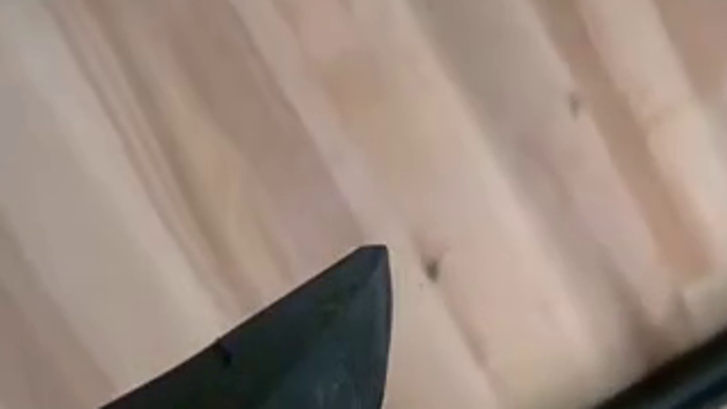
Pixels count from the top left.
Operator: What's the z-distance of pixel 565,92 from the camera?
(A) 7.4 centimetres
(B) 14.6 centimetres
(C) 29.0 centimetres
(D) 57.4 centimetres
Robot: (C) 29.0 centimetres
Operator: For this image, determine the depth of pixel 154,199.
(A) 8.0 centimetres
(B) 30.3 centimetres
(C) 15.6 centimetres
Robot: (B) 30.3 centimetres
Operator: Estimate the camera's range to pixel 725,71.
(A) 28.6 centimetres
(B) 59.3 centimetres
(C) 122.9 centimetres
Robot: (A) 28.6 centimetres
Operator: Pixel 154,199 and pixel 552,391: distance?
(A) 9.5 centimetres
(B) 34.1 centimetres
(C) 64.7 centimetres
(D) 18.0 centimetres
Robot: (D) 18.0 centimetres
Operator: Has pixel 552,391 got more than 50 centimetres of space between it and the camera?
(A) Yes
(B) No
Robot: (B) No
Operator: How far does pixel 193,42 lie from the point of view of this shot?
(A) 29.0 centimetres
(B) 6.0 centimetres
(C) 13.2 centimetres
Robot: (A) 29.0 centimetres
